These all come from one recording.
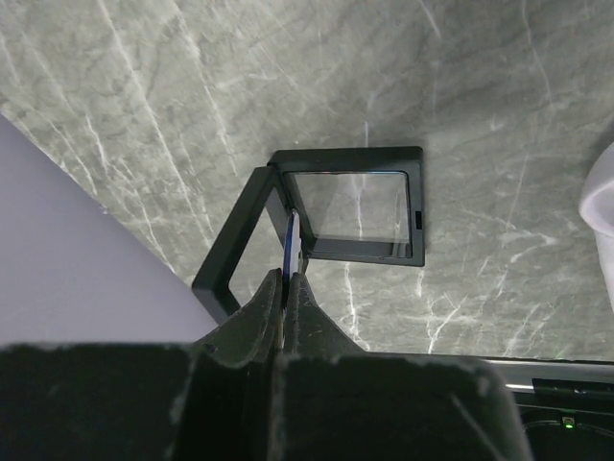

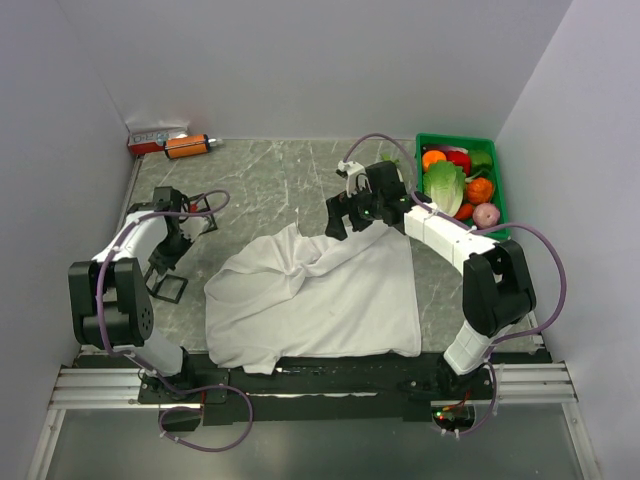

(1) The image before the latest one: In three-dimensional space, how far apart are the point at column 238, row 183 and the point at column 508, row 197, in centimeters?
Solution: 13
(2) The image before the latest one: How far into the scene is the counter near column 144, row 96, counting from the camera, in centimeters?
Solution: 18
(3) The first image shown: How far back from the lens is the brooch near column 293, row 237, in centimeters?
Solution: 15
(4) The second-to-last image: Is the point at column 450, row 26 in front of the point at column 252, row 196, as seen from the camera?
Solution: yes
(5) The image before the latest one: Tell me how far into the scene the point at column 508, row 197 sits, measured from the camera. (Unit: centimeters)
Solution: 16
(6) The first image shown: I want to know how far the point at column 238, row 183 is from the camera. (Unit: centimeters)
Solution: 21
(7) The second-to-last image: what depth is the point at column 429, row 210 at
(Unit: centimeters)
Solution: 18
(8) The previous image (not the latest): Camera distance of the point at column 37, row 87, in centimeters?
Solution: 19
